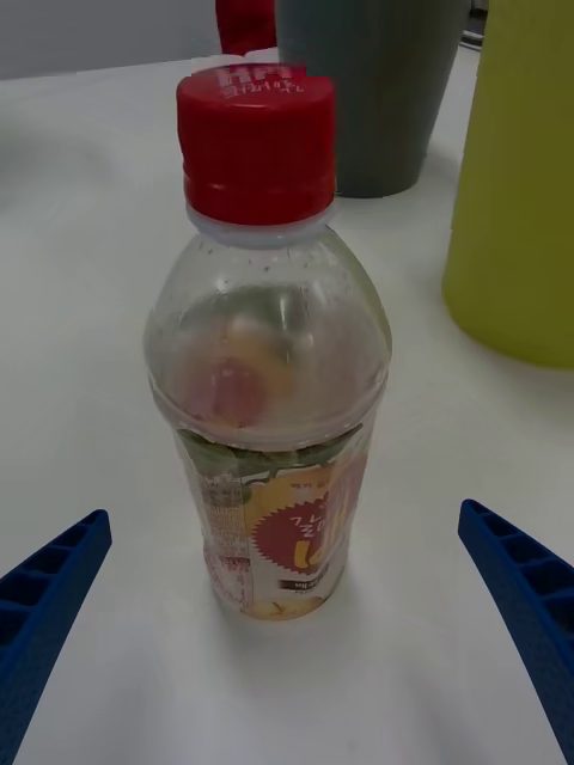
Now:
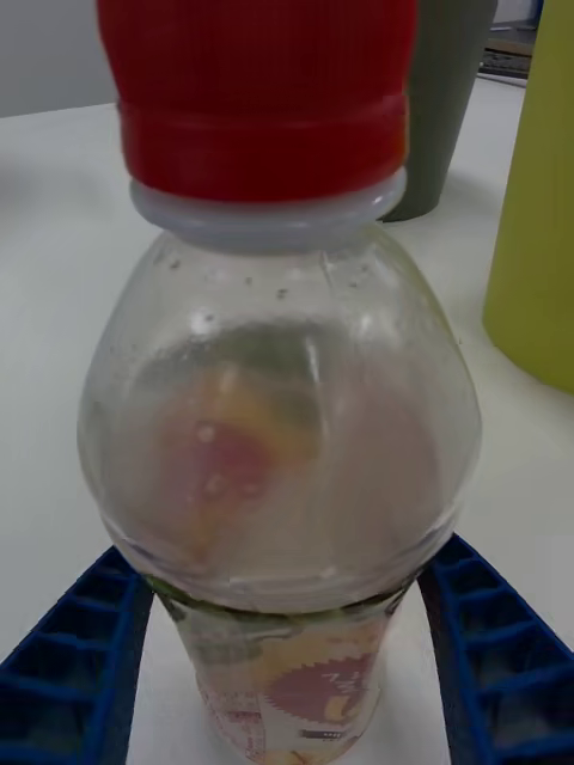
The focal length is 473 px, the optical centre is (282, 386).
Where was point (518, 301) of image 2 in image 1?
[466, 272]
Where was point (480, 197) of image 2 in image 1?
[456, 174]
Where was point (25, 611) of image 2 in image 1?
[48, 509]
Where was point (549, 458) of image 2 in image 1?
[480, 404]
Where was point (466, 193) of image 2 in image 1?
[445, 169]
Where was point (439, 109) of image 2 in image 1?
[415, 92]
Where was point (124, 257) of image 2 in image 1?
[125, 224]
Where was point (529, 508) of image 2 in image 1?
[456, 442]
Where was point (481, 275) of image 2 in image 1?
[446, 248]
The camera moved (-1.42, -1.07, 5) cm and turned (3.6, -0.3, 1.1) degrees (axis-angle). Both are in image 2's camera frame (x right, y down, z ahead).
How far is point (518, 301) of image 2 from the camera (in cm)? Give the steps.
In image 1: (466, 272)
Lens distortion: small
Without the rotation = (466, 272) rotated by (-3.6, 0.3, -1.1) degrees = (464, 299)
Disparity in x = 464 - 518 = -54 px
Pixels from centre = 464 - 282 = 182 px
Depth = (focal length · move right - pixels from centre · move ahead) / disparity = (473 · (-1.42) - 182 · 5) / (-54) = (-671.66 - 910) / (-54) = -1581.66 / (-54) = 29.3 cm
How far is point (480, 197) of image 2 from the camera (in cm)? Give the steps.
In image 1: (456, 174)
Lens distortion: small
Without the rotation = (456, 174) rotated by (-3.6, 0.3, -1.1) degrees = (451, 205)
Disparity in x = 451 - 480 = -29 px
Pixels from centre = 451 - 282 = 169 px
Depth = (focal length · move right - pixels from centre · move ahead) / disparity = (473 · (-1.42) - 169 · 5) / (-29) = (-671.66 - 845) / (-29) = -1516.66 / (-29) = 52.3 cm
